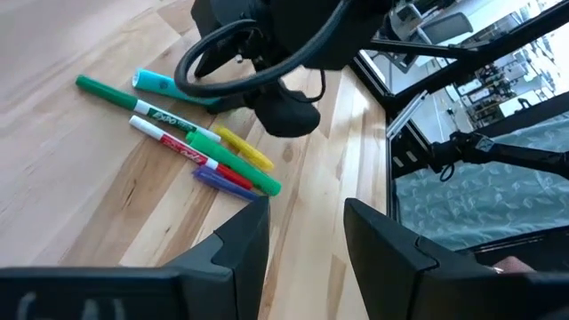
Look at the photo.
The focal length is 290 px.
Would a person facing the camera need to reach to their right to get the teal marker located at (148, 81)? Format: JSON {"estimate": "yes"}
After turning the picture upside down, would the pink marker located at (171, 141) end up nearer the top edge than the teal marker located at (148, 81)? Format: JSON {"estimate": "yes"}
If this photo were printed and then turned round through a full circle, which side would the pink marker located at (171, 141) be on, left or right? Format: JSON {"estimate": "left"}
